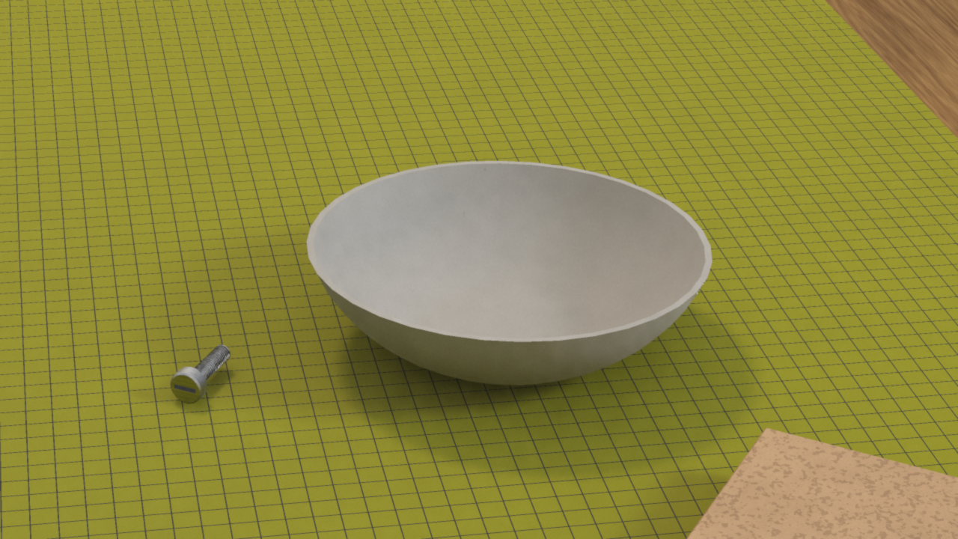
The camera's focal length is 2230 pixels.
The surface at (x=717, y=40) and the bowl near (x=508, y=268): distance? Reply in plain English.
Measured point to point, the surface at (x=717, y=40) and the bowl near (x=508, y=268) are 361 mm apart.

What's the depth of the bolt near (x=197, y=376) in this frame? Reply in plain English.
The distance from the camera to the bolt near (x=197, y=376) is 962 mm.

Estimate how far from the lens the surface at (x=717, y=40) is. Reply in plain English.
From the lens, the surface at (x=717, y=40) is about 1379 mm away.

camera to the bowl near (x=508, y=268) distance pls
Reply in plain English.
From the viewpoint of this photo, the bowl near (x=508, y=268) is 1074 mm away.

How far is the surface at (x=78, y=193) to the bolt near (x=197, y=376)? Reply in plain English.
The 3D distance between the surface at (x=78, y=193) and the bolt near (x=197, y=376) comes to 227 mm.

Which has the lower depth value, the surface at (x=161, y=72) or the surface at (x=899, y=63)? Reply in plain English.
Between the surface at (x=161, y=72) and the surface at (x=899, y=63), the one that comes first in depth is the surface at (x=161, y=72).

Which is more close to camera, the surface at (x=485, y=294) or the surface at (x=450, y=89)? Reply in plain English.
Between the surface at (x=485, y=294) and the surface at (x=450, y=89), the one more in the foreground is the surface at (x=485, y=294).

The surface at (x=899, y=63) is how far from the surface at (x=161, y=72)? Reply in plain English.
The real-world distance between the surface at (x=161, y=72) and the surface at (x=899, y=63) is approximately 2570 mm.

